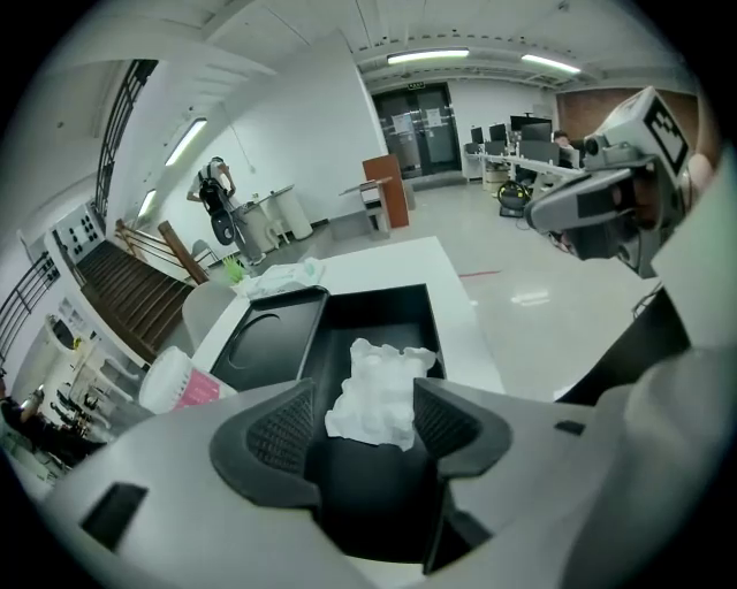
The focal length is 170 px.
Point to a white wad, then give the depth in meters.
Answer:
(379, 390), 0.149 meters

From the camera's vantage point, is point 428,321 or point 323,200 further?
point 323,200

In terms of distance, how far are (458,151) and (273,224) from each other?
4762 millimetres

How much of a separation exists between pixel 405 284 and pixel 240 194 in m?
3.55

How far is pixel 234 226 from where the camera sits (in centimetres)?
184.6

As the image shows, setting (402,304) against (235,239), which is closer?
(402,304)

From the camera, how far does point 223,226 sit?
1767 millimetres

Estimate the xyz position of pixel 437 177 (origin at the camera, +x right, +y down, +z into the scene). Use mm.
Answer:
(1889, -3201, 4050)

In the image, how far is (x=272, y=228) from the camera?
8.095ft

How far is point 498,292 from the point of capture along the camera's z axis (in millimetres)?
1135

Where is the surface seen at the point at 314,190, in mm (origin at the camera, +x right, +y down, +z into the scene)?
(-792, -1565, 2323)

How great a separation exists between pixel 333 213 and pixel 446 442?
2885 millimetres

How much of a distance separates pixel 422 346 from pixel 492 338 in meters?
1.02

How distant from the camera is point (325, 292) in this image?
8.61 inches

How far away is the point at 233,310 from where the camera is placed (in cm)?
40.9

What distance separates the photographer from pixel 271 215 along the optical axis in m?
2.49

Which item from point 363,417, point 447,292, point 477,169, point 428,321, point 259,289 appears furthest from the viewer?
point 477,169

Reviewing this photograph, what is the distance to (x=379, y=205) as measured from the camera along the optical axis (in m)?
2.02
